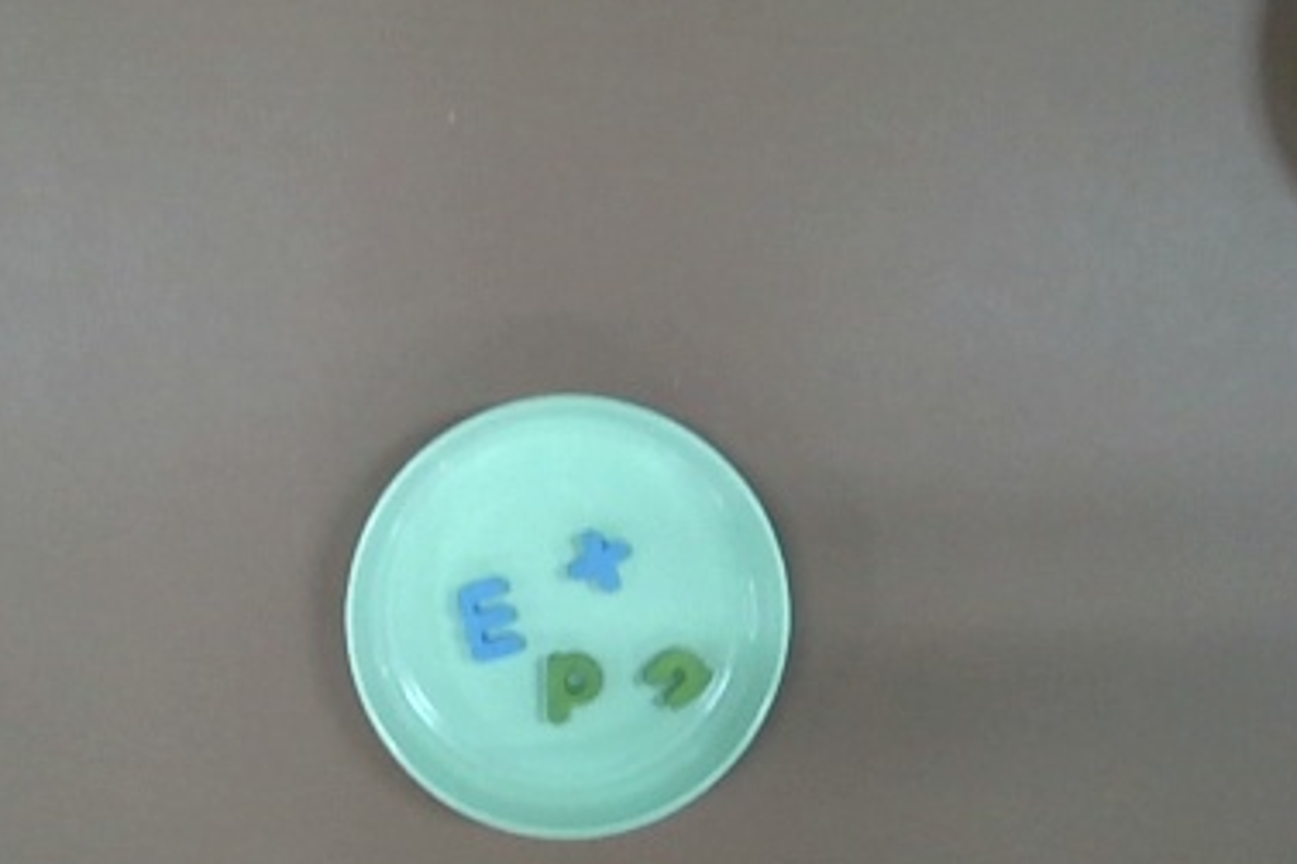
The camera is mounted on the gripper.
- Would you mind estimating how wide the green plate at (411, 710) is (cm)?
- Approximately 20.1 cm
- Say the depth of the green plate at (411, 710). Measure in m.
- Approximately 0.618 m
